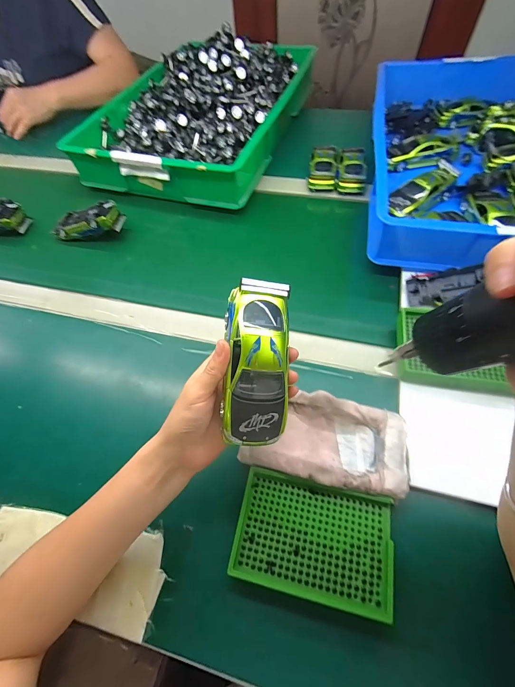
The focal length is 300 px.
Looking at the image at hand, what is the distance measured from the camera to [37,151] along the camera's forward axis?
812 millimetres

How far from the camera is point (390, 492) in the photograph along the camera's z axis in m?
0.277

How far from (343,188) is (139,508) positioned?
576mm

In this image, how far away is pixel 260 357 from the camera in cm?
23.0

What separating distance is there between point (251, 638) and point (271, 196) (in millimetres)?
629

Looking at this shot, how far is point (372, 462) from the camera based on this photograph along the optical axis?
11.79 inches

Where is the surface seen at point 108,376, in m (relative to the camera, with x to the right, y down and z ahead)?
(-0.194, 0.042, 0.393)

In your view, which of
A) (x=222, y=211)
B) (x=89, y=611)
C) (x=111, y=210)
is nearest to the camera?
(x=89, y=611)

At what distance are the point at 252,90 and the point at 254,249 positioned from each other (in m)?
0.345

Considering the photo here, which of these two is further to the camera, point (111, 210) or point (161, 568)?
point (111, 210)

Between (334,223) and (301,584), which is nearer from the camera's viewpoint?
(301,584)

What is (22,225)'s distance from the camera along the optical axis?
0.550 m

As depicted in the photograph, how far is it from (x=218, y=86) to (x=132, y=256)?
0.418m

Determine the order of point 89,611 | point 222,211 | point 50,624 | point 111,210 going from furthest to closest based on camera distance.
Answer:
point 222,211 > point 111,210 > point 89,611 > point 50,624

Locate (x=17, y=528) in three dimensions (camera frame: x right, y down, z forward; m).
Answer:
(-0.243, 0.187, 0.306)

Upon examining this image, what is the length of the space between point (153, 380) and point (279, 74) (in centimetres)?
71.1

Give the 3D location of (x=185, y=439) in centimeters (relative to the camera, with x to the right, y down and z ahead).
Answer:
(-5.8, 7.7, 24.2)

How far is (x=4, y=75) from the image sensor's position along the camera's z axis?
2.535 feet

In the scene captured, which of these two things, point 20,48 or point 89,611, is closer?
point 89,611

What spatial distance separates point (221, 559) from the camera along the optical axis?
0.286m

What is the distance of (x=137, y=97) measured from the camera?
672mm

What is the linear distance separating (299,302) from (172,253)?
28.6cm

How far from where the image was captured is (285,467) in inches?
11.54
